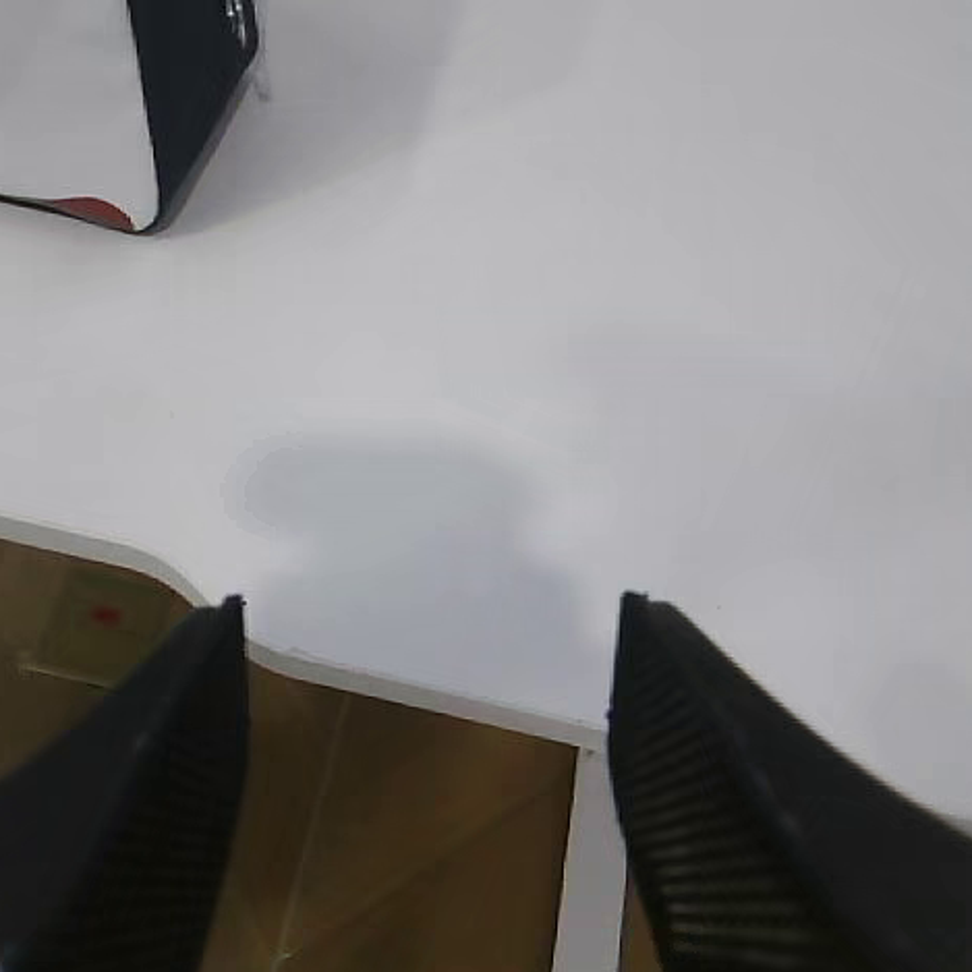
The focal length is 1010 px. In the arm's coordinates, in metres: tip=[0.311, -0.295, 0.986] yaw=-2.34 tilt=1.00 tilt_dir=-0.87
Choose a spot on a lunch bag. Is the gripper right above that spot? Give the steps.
Lunch bag: at (83, 108)
Going straight down, the gripper lands at: (310, 921)
Error right in the picture ≈ -0.100 m
Error up in the picture ≈ 0.268 m
Picture right, in the arm's axes = (cos(yaw), sin(yaw)) = (cos(-2.34), sin(-2.34)) = (-0.696, -0.718)
Picture up, in the arm's axes = (-sin(yaw), cos(yaw)) = (0.718, -0.696)
Move = error right × picture right + error up × picture up = -0.100 × (-0.696, -0.718) + 0.268 × (0.718, -0.696) = (0.262, -0.115) m
Target = tip + move = (0.311, -0.295) + (0.262, -0.115) = (0.573, -0.410) m
Distance to move = √(0.262² + (-0.115)²) = 0.286 m
Lined up (within 0.02 m)? 0.286 ≥ 0.02, so no
